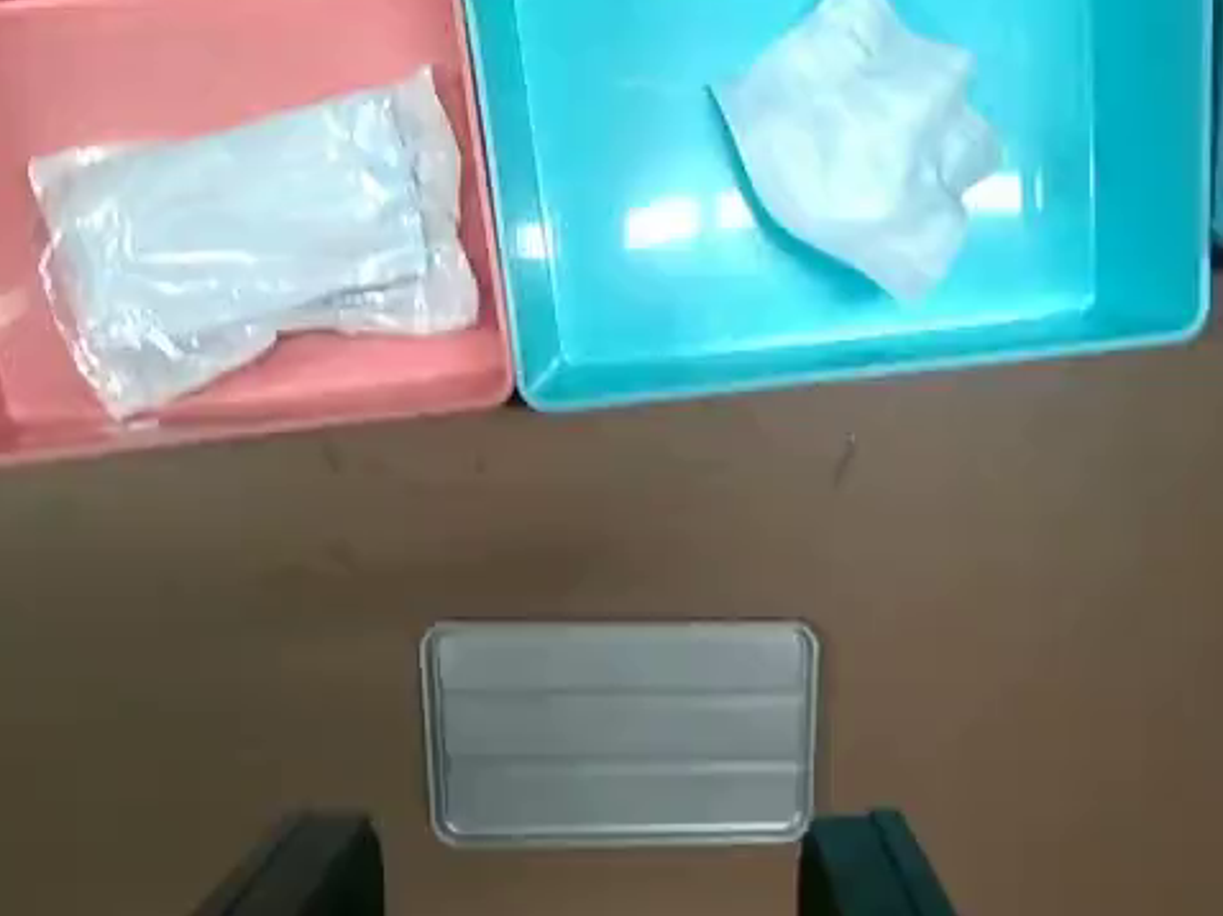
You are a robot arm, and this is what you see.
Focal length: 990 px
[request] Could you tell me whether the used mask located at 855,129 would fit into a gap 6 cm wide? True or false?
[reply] false
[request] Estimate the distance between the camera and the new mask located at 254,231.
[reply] Depth: 52.0 cm.
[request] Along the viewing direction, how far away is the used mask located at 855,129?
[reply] It's 51.0 cm away.
